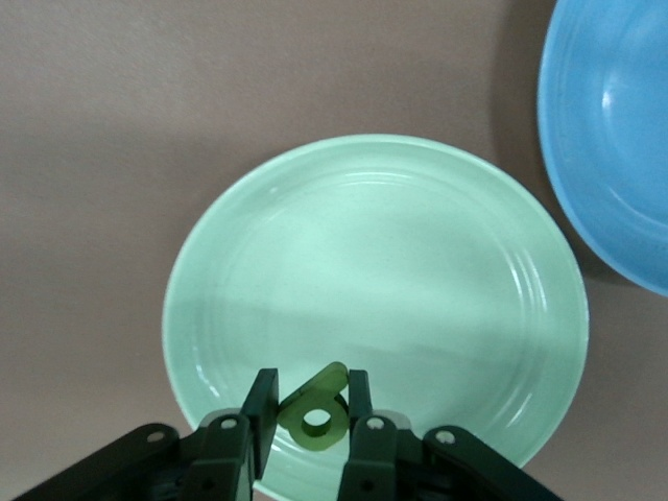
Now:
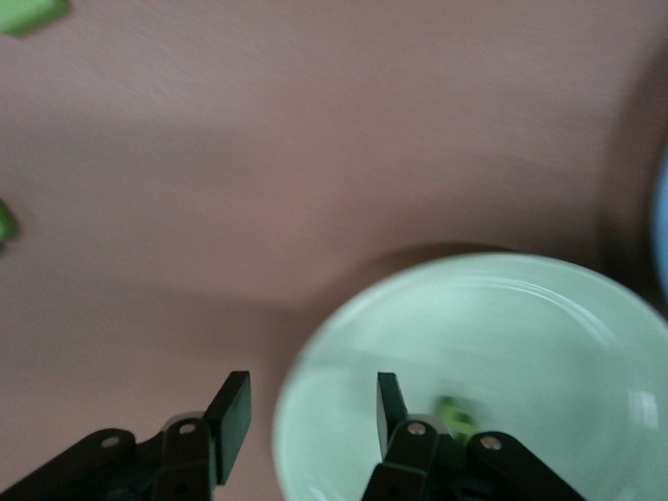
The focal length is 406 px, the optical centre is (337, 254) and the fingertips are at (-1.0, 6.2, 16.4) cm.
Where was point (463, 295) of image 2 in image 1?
[358, 196]
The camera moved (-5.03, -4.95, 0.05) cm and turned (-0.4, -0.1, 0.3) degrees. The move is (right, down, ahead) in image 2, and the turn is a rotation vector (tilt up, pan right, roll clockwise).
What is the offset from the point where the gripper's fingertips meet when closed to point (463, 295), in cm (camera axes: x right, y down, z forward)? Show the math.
Match in image 1: (358, 196)
Lens distortion: small
With the camera's turn undone = (358, 196) rotated by (0.4, 0.1, -0.3) degrees = (358, 193)
Parallax in x = 358 - 463 = -105 px
Pixels from centre = 358 - 337 = 21 px
Depth = (focal length × move right - pixels from centre × move ahead) / parallax = (406 × (-5.03) - 21 × 0.05) / (-105) = (-2042.18 - 1.05) / (-105) = -2043.23 / (-105) = 19.5 cm
Right of the camera = (x - centre x) × depth / focal length = (463 - 337) × 19.5 / 406 = 6.1 cm
Down from the camera = (y - centre y) × depth / focal length = (295 - 254) × 19.5 / 406 = 2.0 cm
From the fingertips = (right, down, depth) - fingertips = (6.1, 2.0, 19.5) - (-1.0, 6.2, 16.4) = (7.1, -4.2, 3.1) cm
Would closing now pinch that exact spot? no
